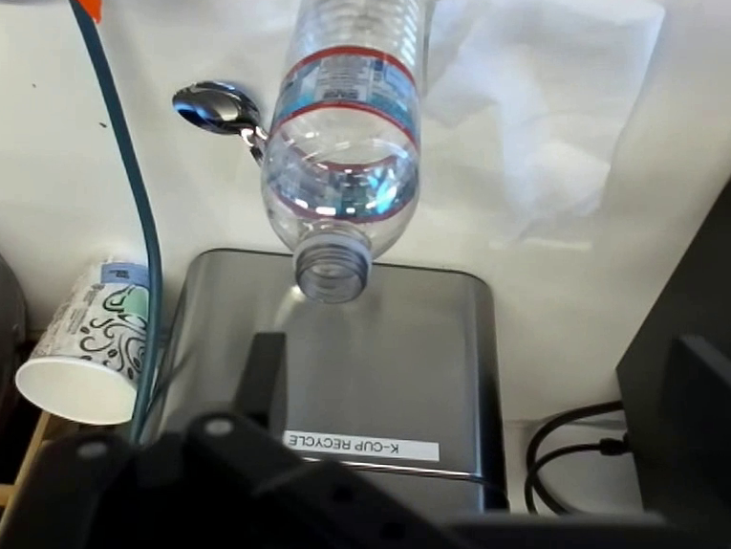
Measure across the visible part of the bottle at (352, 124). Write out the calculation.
Real span ≈ 5.6 cm
Endpoints: (273, 121), (418, 127)
Span in the image = √((418 − 273)² + (127 − 121)²) = 145 px
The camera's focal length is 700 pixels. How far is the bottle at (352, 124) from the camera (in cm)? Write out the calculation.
Distance = focal length × real span ÷ span in the image = 700 × 5.6 ÷ 145 = 27.0 cm
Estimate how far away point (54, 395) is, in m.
0.502
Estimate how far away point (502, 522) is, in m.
0.097
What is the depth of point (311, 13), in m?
0.315
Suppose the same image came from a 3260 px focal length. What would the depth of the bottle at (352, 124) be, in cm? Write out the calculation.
Distance = focal length × real span ÷ span in the image = 3260 × 5.6 ÷ 145 = 125.9 cm
